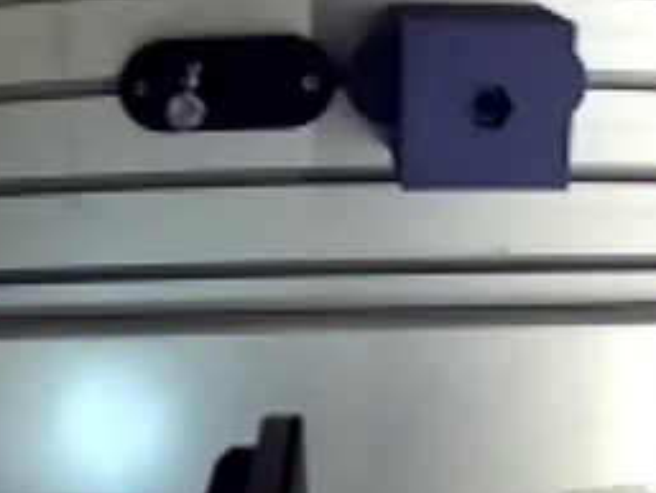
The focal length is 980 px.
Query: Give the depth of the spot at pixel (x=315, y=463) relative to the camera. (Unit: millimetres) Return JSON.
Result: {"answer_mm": 545}
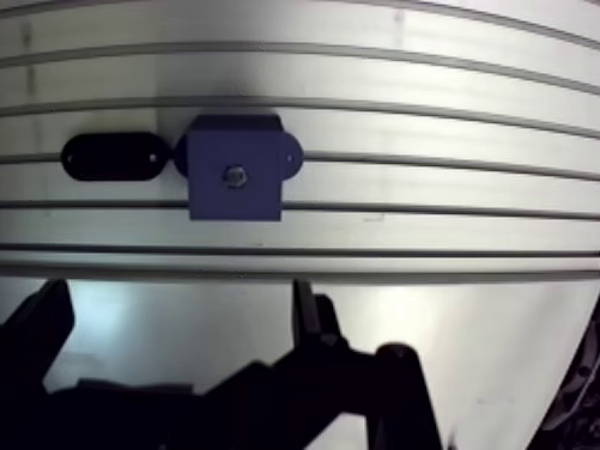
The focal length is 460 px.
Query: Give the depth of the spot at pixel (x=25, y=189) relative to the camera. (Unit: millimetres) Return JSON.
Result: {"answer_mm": 409}
